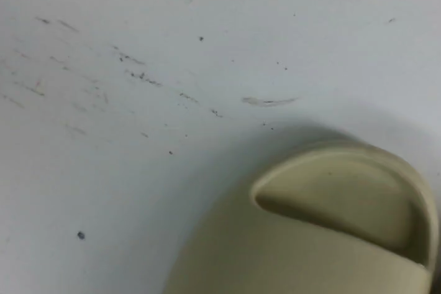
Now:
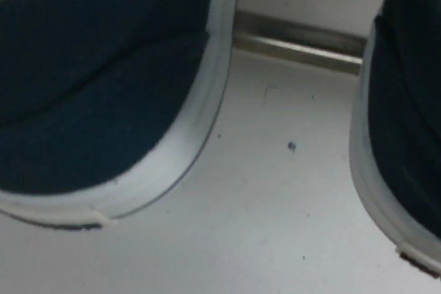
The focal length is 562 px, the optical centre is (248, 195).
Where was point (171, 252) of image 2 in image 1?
out of view
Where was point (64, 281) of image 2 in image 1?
[387, 67]
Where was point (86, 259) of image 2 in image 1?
[409, 52]
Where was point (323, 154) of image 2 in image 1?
out of view
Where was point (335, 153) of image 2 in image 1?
out of view
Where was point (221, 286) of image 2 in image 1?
out of view
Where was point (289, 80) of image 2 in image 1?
out of view
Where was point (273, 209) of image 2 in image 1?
out of view
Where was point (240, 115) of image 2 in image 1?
out of view
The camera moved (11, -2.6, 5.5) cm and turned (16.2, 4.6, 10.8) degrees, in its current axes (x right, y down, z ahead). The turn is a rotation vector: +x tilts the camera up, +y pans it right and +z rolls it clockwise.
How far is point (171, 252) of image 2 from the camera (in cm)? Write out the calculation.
Match in image 1: out of view, so can't triangulate
Estimated depth ~ 22.0 cm
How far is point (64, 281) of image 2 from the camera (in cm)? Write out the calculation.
Match in image 1: (387, 67)
Lens distortion: small
Without the rotation = (387, 67) rotated by (-16.2, -4.6, -10.8) degrees = (326, 209)
Shift in x = 326 - 64 = 262 px
Pixels from centre = 326 - 248 = 78 px
Depth = (focal length * move right - pixels from centre * move ahead) / shift = (562 * 11 - 78 * 5.5) / 262 = (6182 - 429) / 262 = 5753 / 262 = 22.0 cm
